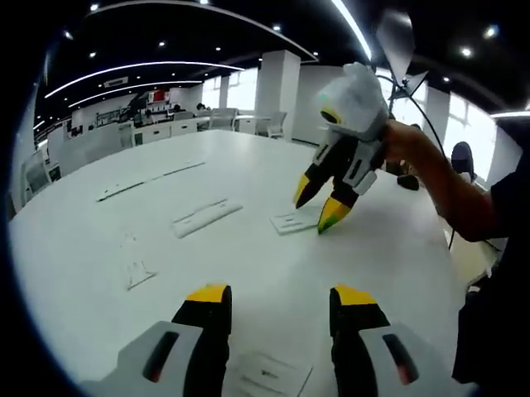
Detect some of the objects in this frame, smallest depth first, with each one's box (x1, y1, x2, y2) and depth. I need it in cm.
white rectangular plastic piece: [172, 198, 243, 238], 22.9 cm
white rectangular plastic piece: [270, 207, 321, 235], 25.0 cm
white cabinet: [133, 123, 171, 146], 165.2 cm
white cabinet: [171, 118, 197, 136], 192.1 cm
office chair: [209, 108, 238, 131], 225.6 cm
white cabinet: [236, 118, 256, 135], 281.5 cm
office chair: [173, 111, 194, 121], 319.0 cm
office chair: [267, 112, 287, 139], 341.8 cm

